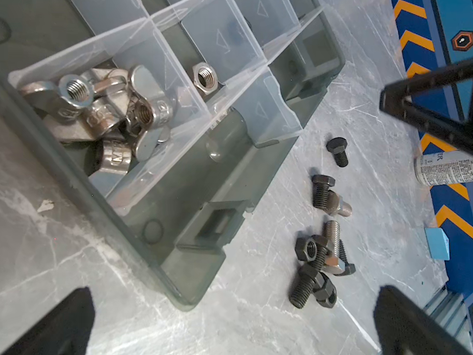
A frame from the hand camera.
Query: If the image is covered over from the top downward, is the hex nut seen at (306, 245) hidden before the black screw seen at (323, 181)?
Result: no
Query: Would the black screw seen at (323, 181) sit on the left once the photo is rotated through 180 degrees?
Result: yes
